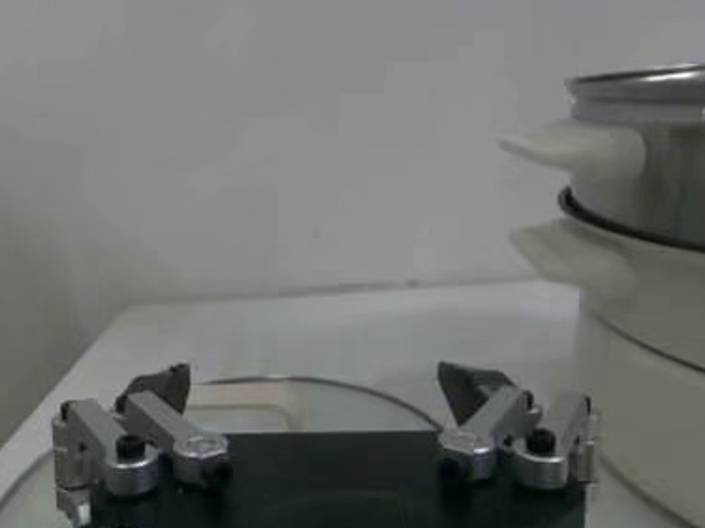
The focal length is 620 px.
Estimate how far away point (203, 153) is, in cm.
66.9
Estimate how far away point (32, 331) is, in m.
0.736
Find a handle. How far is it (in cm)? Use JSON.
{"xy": [593, 151], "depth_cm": 28.5}
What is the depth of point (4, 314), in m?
0.733
